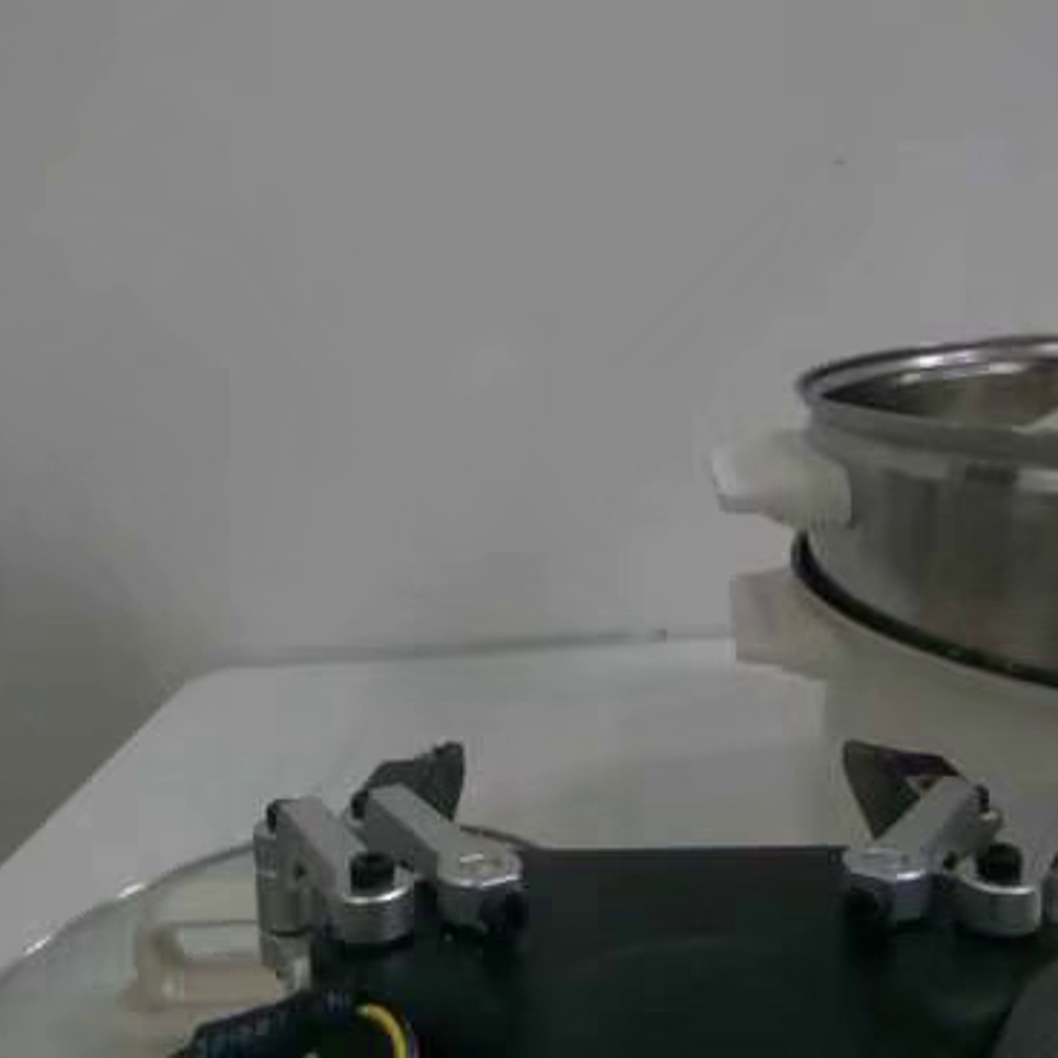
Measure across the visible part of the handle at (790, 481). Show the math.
Physical span ≈ 4.9 cm
Opposite edges: (714, 481), (849, 481)
Span in pixels = 849 - 714 = 135 px
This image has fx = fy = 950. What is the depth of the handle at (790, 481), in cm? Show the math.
Depth = focal length · physical span / span in pixels = 950 · 4.9 / 135 = 34.5 cm
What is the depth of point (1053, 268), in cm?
63.0
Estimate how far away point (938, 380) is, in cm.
45.3
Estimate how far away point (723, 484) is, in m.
0.344
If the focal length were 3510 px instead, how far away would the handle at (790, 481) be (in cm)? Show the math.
Depth = focal length · physical span / span in pixels = 3510 · 4.9 / 135 = 127.4 cm
